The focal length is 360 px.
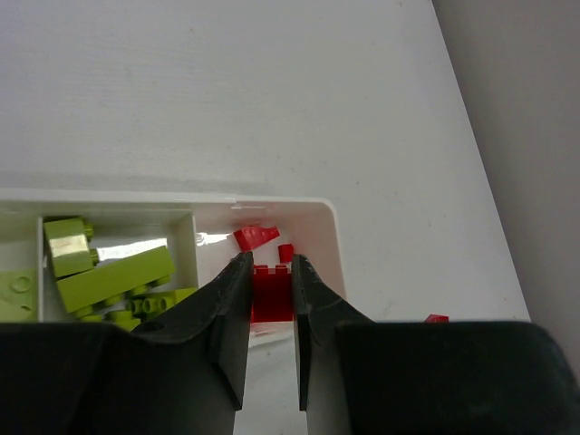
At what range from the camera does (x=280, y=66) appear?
0.37 m

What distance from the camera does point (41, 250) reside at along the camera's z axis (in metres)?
0.19

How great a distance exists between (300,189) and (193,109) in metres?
0.12

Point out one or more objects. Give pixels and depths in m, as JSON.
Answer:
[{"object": "red lego", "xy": [272, 297], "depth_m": 0.142}]

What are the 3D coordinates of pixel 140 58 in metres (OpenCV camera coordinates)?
(-0.123, -0.134, 0.286)

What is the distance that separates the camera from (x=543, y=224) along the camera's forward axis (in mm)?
537

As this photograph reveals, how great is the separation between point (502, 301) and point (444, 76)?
0.35 metres

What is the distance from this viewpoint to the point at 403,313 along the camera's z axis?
389mm

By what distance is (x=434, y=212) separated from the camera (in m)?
0.46

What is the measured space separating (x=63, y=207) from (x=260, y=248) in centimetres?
15.4

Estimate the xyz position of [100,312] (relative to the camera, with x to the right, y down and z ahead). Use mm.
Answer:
(-114, 53, 209)

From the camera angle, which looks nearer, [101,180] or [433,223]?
[101,180]

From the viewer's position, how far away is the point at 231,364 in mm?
83

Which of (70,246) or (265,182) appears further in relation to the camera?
(265,182)

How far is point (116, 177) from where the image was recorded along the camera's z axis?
25.7 cm

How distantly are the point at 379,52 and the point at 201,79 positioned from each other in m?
0.27

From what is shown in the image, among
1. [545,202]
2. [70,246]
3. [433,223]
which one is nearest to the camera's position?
[70,246]

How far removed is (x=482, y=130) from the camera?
58.4 cm
